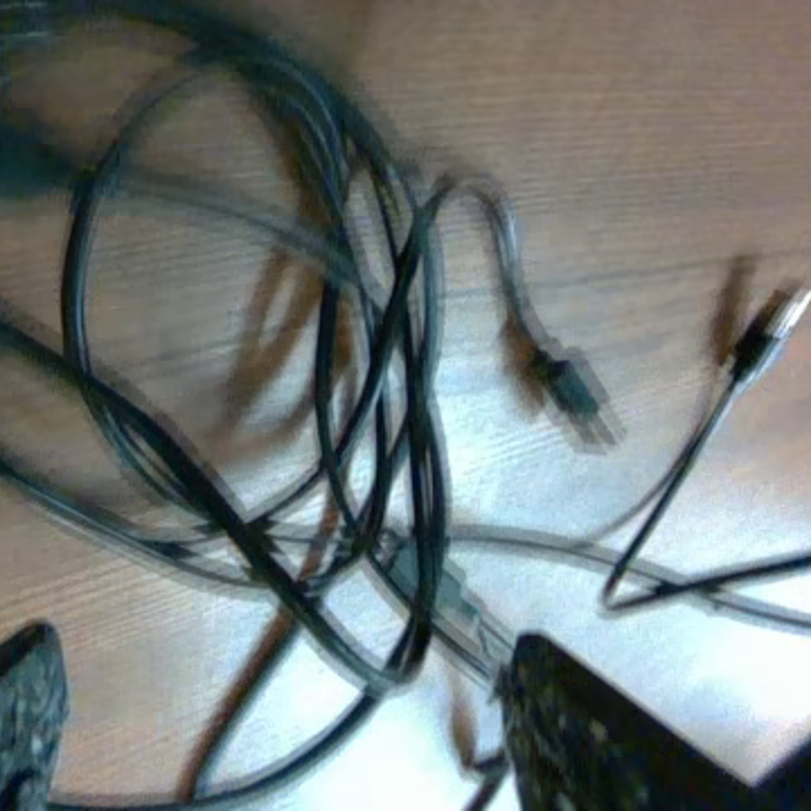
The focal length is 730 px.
Find the left/right offset of the small plug @ <773, 325> relative to the tips of the gripper. I need it in m.
Answer:
My estimate is 0.165 metres right.
Tell me the distance from the camera to the small plug @ <773, 325>. I need it in m.
Answer:
Looks like 0.253 metres.
